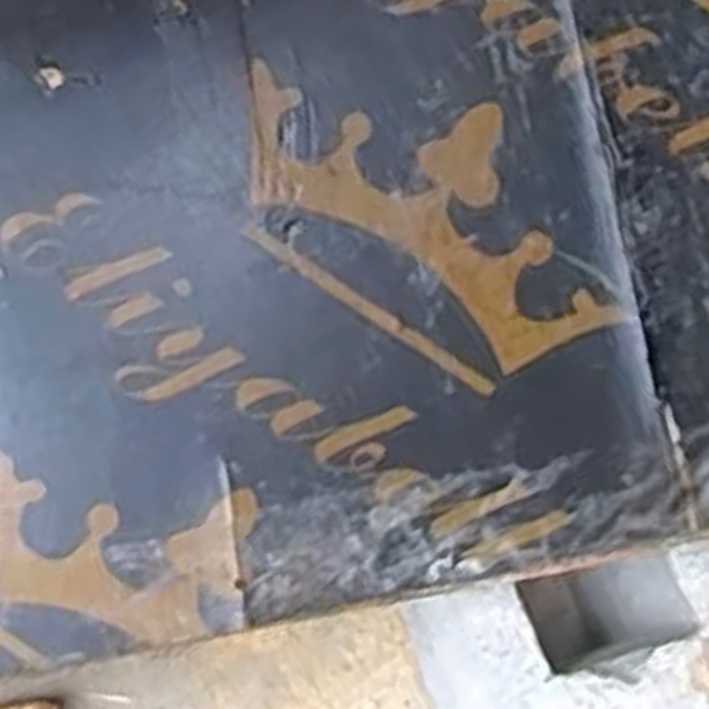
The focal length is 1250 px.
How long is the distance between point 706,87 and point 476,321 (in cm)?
13.2

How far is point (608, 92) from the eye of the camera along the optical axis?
49.5 cm

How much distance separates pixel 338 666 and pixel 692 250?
1.093 feet

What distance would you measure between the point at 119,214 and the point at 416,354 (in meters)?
0.12

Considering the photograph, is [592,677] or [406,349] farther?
[592,677]

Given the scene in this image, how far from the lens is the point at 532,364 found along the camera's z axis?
1.610 feet

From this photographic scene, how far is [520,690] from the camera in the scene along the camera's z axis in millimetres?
529

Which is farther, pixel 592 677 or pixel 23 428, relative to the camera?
pixel 592 677

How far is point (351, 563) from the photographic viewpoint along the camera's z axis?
479 millimetres

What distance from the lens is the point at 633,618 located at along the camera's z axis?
62.3 cm

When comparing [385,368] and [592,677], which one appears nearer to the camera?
[385,368]

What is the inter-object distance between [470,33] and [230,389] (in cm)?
16.8

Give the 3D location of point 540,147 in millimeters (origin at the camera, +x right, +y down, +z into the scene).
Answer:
(73, -81, 490)

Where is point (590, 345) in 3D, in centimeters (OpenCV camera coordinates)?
(9.2, -0.3, 49.3)

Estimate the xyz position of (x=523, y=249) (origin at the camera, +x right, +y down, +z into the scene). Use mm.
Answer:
(66, -41, 489)

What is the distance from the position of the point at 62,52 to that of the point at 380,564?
23.0 cm

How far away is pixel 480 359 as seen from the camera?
486mm

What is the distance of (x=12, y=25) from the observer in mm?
466

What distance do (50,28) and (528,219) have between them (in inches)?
7.79

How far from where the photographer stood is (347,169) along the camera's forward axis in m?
0.48

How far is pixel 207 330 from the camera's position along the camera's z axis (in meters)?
0.47
